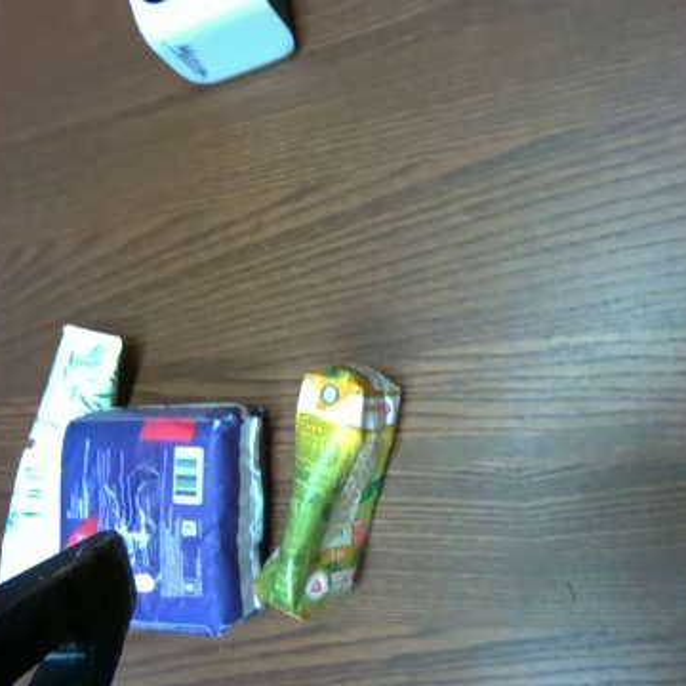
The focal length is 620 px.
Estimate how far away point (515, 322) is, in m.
0.367
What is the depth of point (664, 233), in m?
0.344
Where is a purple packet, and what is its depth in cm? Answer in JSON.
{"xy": [159, 473], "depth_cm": 37.0}
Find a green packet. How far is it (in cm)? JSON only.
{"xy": [349, 397], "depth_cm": 33.6}
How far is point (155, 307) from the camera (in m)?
0.450
